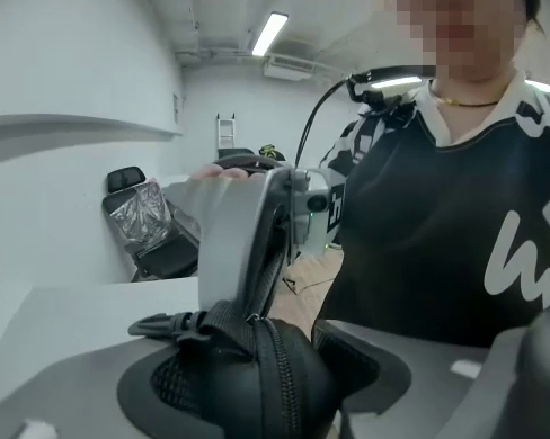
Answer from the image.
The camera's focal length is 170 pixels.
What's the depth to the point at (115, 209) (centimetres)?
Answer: The camera is 97 centimetres from the point at (115, 209).
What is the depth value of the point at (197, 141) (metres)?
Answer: The point at (197, 141) sits about 3.18 metres away.
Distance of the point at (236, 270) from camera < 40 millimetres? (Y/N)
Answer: N
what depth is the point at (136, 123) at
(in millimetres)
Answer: Estimated at 1233 millimetres.
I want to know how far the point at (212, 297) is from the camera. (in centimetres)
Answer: About 8 centimetres from the camera.
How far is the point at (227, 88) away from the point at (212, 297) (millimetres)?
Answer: They're about 4030 millimetres apart.
